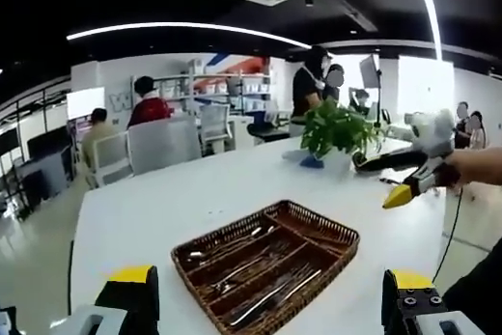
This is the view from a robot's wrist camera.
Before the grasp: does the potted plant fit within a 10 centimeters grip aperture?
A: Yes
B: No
B
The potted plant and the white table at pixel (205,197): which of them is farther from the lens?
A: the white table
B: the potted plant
B
